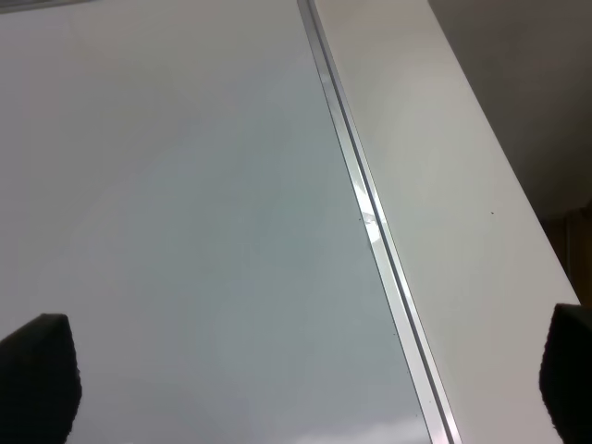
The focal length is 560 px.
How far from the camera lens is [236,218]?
0.440 m

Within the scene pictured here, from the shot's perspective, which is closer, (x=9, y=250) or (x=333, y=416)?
(x=333, y=416)

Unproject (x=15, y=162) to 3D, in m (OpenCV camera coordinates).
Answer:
(-0.236, -0.050, 0.475)

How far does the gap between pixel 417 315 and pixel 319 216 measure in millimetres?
108

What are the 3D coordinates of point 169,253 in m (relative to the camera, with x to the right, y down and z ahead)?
(-0.095, 0.023, 0.420)

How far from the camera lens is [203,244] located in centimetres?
42.5

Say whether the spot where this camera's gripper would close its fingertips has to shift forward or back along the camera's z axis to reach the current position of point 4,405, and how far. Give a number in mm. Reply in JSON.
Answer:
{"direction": "back", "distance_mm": 27}

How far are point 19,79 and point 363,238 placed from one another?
1.199 ft

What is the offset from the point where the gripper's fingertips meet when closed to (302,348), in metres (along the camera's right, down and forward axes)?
(0.001, 0.053, 0.253)

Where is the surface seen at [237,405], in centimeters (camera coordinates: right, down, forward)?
(-3.8, 11.3, 35.0)

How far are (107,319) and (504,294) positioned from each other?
0.276 m

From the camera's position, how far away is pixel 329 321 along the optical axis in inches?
15.21

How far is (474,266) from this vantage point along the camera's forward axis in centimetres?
41.5

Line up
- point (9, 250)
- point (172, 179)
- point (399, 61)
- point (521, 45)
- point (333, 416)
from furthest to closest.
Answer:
point (521, 45)
point (399, 61)
point (172, 179)
point (9, 250)
point (333, 416)

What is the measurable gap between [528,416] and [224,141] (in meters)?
0.315

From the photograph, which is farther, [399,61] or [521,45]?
[521,45]

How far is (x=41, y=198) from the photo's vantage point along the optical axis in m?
0.451

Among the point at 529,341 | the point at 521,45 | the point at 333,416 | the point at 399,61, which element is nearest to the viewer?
the point at 333,416

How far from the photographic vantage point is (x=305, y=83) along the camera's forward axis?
0.542 m

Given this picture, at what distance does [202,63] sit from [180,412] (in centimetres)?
34.6

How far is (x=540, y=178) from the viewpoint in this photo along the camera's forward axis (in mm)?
1159

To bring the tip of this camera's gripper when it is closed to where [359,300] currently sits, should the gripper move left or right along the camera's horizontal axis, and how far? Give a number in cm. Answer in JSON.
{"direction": "right", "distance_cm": 4.1}

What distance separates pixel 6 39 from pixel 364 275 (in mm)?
447

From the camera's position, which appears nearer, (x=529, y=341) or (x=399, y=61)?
(x=529, y=341)

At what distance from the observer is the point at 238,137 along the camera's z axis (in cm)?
49.6

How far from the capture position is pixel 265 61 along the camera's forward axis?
0.562 metres

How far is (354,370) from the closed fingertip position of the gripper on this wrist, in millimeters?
255
